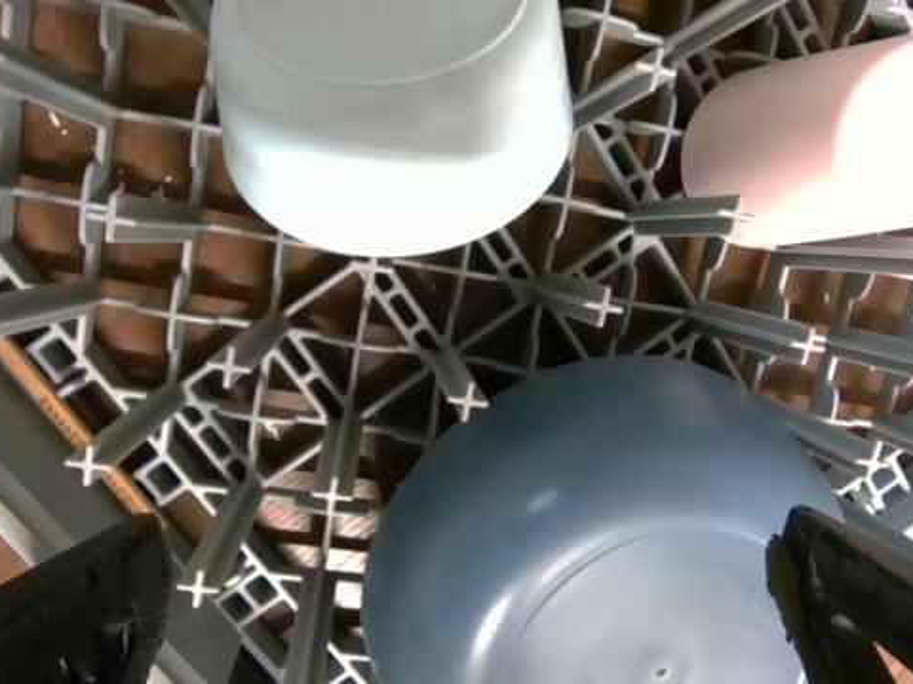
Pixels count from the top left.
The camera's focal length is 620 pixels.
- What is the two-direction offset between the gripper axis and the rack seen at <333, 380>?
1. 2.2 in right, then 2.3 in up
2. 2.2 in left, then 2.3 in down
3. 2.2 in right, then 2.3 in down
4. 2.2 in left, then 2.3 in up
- 2.
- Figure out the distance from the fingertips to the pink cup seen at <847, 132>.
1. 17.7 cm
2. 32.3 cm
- 1.
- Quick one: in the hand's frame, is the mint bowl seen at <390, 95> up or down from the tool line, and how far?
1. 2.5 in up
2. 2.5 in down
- 1.
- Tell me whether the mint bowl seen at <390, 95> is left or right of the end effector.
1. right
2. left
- 2.
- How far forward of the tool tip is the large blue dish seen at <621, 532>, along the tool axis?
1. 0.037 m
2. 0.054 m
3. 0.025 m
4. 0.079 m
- 4.
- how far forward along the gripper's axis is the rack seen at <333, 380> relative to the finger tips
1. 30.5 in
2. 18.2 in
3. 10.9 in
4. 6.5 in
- 4.
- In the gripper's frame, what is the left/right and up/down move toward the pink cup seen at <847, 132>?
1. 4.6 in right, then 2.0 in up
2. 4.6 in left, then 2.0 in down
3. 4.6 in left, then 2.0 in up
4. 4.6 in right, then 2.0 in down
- 1.
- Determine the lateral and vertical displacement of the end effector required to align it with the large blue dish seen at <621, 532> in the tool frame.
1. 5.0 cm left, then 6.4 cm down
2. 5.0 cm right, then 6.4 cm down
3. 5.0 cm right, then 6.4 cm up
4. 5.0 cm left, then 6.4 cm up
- 2.
